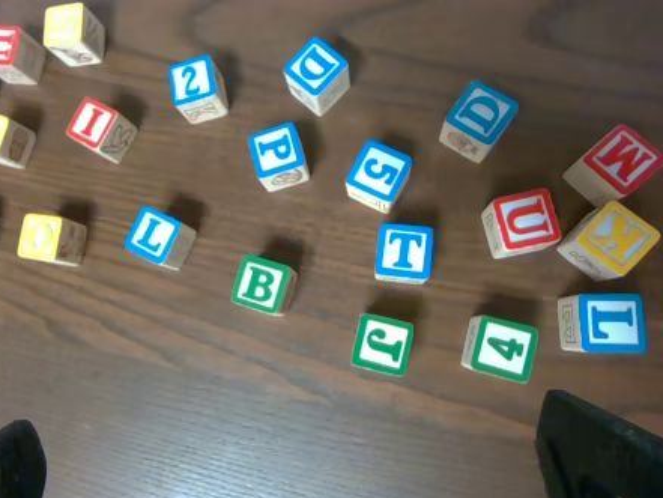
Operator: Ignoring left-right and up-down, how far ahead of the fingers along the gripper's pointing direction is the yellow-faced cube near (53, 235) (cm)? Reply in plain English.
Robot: Depth-wise, along the approach, the yellow-faced cube near (53, 235) lies in front of the fingers by 22.9 cm.
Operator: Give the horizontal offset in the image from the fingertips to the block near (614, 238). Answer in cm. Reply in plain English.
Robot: The arm's lateral step to align the jaws with the block near (614, 238) is 17.9 cm right.
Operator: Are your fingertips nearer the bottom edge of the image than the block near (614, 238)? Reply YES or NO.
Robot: YES.
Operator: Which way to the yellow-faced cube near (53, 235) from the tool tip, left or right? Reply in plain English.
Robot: In the photo, the yellow-faced cube near (53, 235) is found to the left of the gripper.
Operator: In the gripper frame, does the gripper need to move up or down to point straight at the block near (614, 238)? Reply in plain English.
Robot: In the gripper's own frame, pointing straight at the block near (614, 238) requires the gripper to move down.
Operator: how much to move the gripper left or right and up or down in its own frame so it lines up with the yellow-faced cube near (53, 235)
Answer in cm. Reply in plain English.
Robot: In the gripper's own frame, pointing the fingers straight at the yellow-faced cube near (53, 235) calls for a shift of 14.7 cm left and 4.3 cm down.
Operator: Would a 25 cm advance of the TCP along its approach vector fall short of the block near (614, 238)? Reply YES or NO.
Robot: NO.
